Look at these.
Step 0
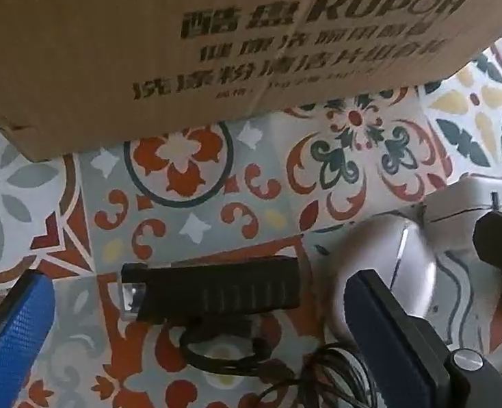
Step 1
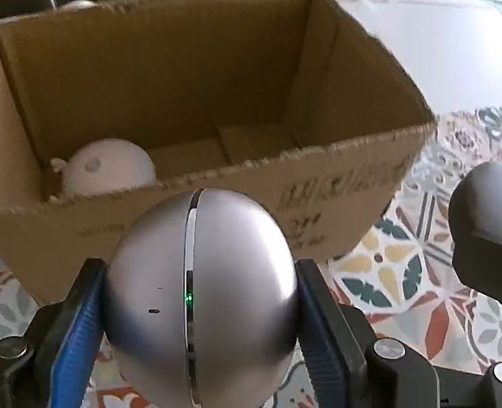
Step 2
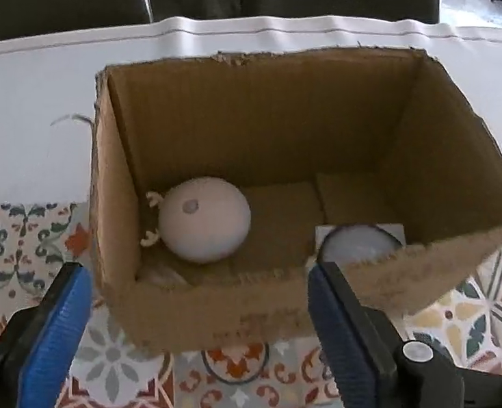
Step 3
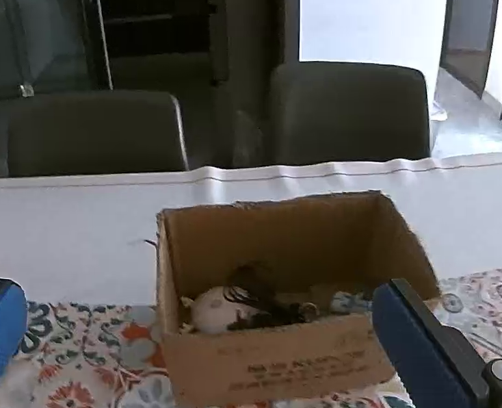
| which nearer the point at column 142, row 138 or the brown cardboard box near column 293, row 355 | brown cardboard box near column 293, row 355 |
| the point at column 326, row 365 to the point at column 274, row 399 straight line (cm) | 7.7 |
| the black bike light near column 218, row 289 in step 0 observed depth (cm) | 15.5 |
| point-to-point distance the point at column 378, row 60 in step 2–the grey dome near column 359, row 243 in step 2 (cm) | 12.8 |
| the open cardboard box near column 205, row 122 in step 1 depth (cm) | 35.3 |
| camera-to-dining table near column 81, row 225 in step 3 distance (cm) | 61.4 |
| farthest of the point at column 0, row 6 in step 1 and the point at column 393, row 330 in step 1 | point at column 0, row 6 in step 1 |
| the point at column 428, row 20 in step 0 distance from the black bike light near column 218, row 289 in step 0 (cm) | 12.7 |
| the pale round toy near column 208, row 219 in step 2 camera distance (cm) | 31.0 |
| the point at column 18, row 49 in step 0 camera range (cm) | 8.8 |
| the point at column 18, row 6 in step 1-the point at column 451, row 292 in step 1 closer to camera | point at column 451, row 292 in step 1 |
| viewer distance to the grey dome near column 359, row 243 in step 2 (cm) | 27.0 |
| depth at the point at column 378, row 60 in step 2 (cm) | 27.7 |
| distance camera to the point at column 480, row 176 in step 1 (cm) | 13.8 |
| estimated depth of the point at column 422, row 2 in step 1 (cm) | 63.1 |
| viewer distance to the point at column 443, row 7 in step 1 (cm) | 63.6 |
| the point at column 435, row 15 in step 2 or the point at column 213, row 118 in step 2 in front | point at column 213, row 118 in step 2 |
